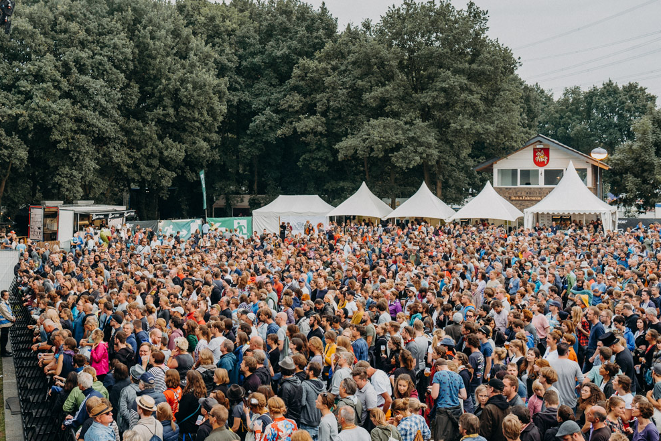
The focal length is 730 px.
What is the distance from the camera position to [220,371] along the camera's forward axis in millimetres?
6529

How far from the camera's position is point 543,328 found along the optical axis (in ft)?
32.8

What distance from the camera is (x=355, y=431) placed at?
577 cm

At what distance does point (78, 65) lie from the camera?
3299 cm

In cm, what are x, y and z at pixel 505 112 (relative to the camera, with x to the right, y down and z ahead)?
(940, -590, 4054)

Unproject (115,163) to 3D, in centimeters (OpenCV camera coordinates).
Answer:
(-1039, -273, 3432)

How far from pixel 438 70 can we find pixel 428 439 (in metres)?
34.6

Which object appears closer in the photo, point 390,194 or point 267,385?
point 267,385

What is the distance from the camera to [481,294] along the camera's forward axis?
43.8ft

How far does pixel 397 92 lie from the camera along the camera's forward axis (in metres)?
38.6

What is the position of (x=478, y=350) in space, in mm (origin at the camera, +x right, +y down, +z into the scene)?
(1595, 1407, 8312)

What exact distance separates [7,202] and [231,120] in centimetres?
1475

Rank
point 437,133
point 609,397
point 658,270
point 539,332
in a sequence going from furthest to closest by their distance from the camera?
1. point 437,133
2. point 658,270
3. point 539,332
4. point 609,397

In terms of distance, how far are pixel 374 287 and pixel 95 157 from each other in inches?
926

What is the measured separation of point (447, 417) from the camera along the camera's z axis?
6874 millimetres

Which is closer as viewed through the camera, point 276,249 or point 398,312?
point 398,312

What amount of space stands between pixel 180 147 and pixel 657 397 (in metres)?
31.5

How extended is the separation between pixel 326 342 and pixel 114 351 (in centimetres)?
250

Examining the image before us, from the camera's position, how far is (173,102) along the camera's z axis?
36417mm

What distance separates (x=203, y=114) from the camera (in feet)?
122

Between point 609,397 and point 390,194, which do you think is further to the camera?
point 390,194

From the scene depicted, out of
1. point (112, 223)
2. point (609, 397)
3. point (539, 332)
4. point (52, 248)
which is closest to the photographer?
point (609, 397)

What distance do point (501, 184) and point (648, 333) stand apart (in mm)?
33383
